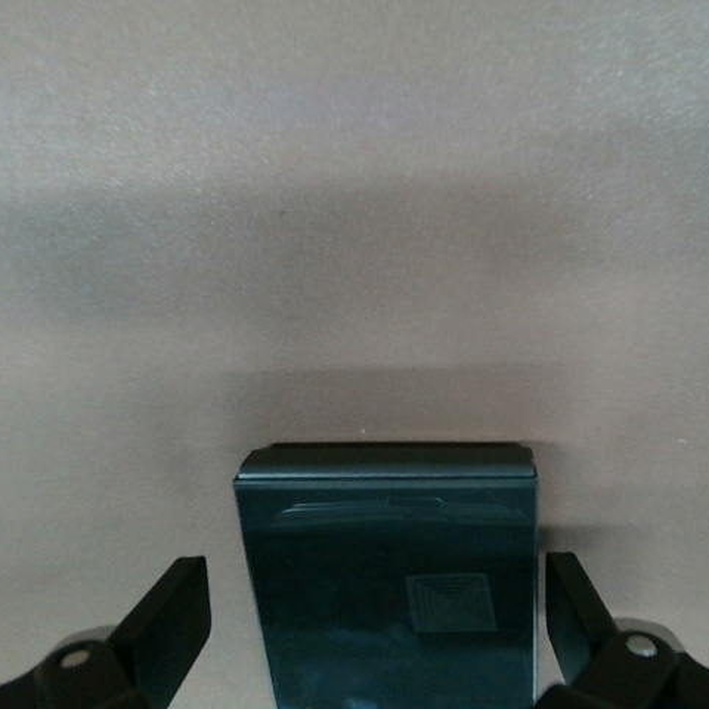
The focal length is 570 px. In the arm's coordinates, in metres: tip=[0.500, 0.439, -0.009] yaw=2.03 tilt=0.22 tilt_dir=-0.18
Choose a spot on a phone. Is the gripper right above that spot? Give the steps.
Phone: at (383, 576)
Spot straight below the gripper: (378, 564)
Offset right in the image: about 0.007 m
Offset up in the image: about 0.019 m (as if seen from straight overhead; perspective puts the point's pixel below the landing spot)
Image right, in the arm's axes = (cos(yaw), sin(yaw)) = (cos(2.03), sin(2.03)) = (-0.443, 0.896)
Image up, in the arm's axes = (-sin(yaw), cos(yaw)) = (-0.896, -0.443)
Move = offset right * image right + offset up * image up = 0.007 * (-0.443, 0.896) + 0.019 * (-0.896, -0.443) = (-0.020, -0.002) m
Goal = tip + move = (0.500, 0.439) + (-0.020, -0.002) = (0.480, 0.437) m
Distance to move = sqrt((-0.020)^2 + (-0.002)^2) = 0.02010 m
Lined up (within 0.02 m)? 0.02010 >= 0.02, so no
